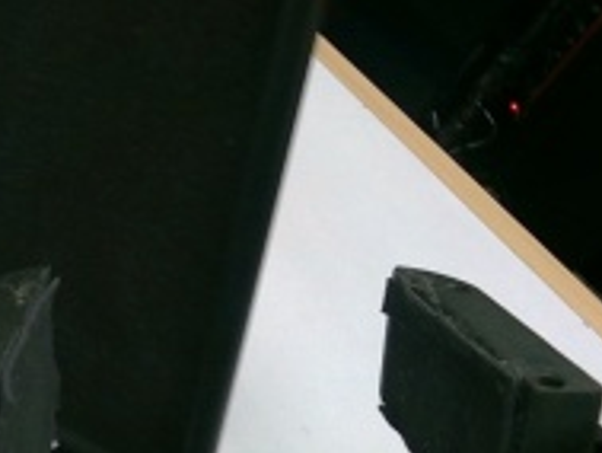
**Measured from the camera, is the case @ (109, 164) farther than the spot at pixel (549, 180)?**
Nope

**does the spot at pixel (323, 199) exceed 0.19 m in distance from the camera**
Yep

**Range to the spot at pixel (383, 183), in metres? A rough figure will do.**
~0.42 m

